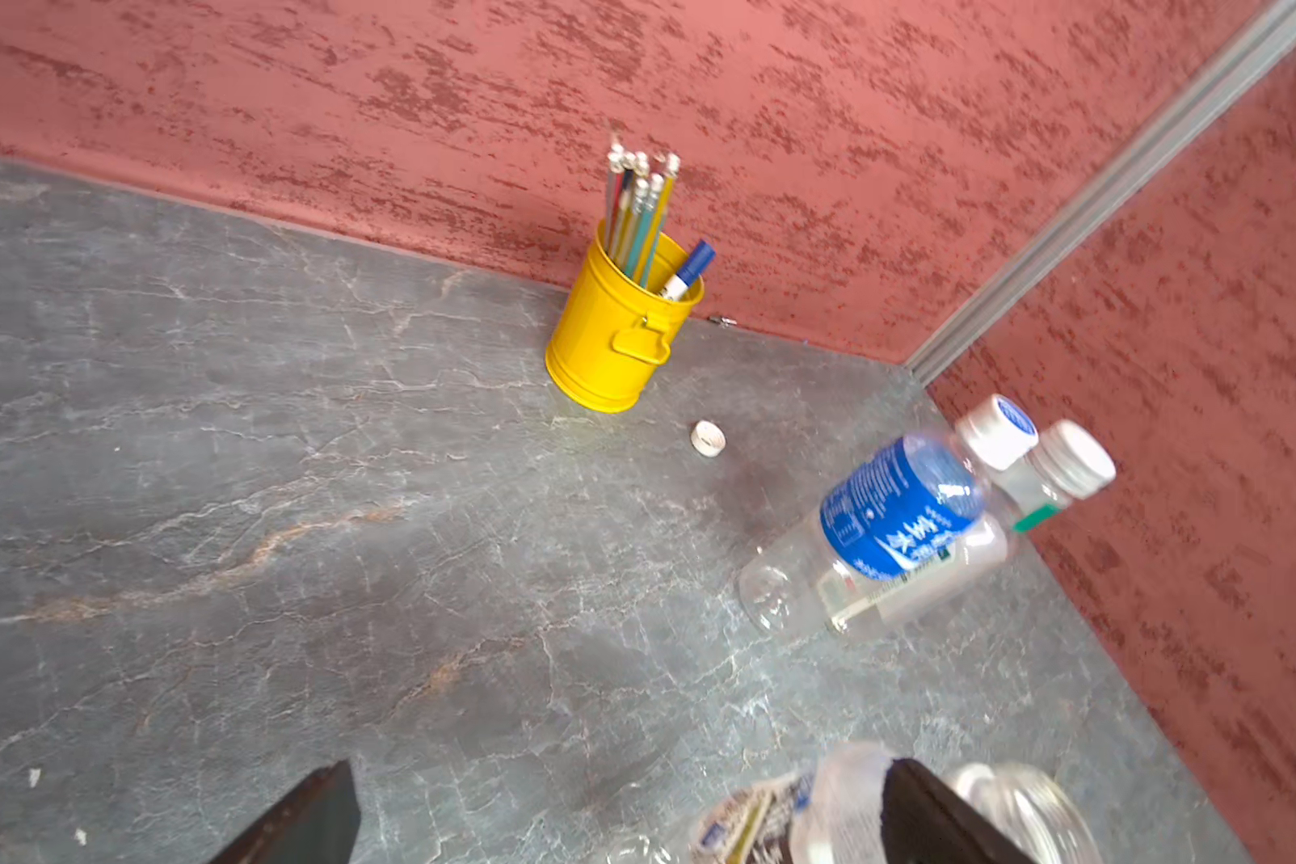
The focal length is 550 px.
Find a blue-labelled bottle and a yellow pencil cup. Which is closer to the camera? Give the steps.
Blue-labelled bottle: pixel (914, 496), depth: about 30.3 cm
Yellow pencil cup: pixel (617, 328), depth: about 40.7 cm
Depths: 30.3 < 40.7
Closer: blue-labelled bottle
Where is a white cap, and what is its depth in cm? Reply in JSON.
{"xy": [995, 429], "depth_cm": 28.2}
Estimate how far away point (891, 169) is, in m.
0.582
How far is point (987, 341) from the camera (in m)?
0.798
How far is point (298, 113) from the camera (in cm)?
40.6
